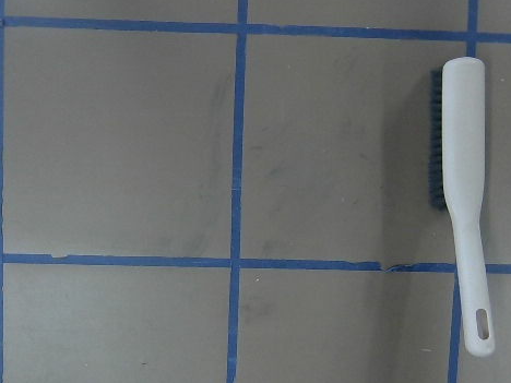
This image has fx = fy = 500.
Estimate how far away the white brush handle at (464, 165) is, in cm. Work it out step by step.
True size ≈ 28.1 cm
Endpoints: (461, 58), (472, 354)
Apparent size = √((472 - 461)² + (354 - 58)²) = 296 px
Depth = focal length · true size / apparent size = 500 · 28.1 / 296 = 47.5 cm
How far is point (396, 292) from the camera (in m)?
0.540
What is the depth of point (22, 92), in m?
0.514
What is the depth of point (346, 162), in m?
0.527
